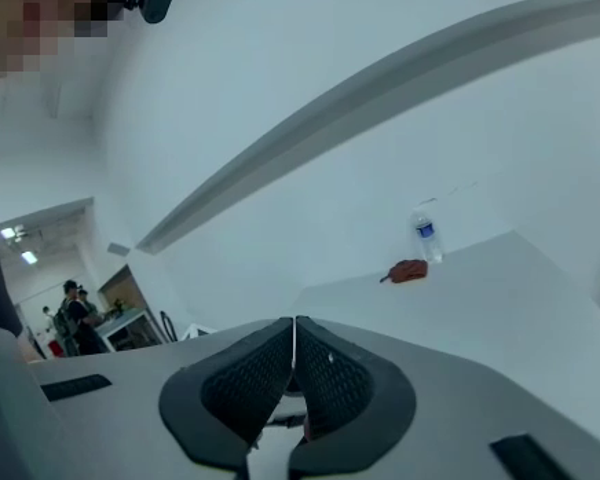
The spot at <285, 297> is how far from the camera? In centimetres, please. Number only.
105.0

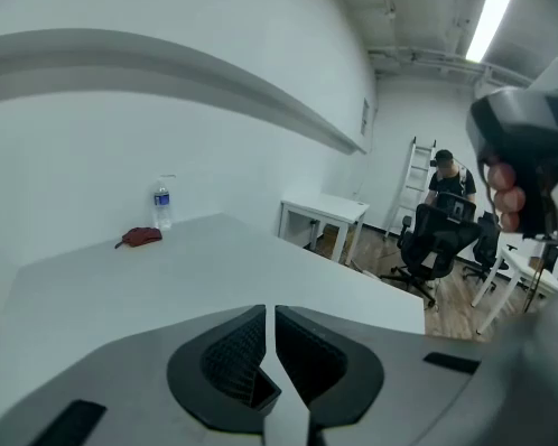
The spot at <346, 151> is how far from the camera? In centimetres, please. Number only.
205.9

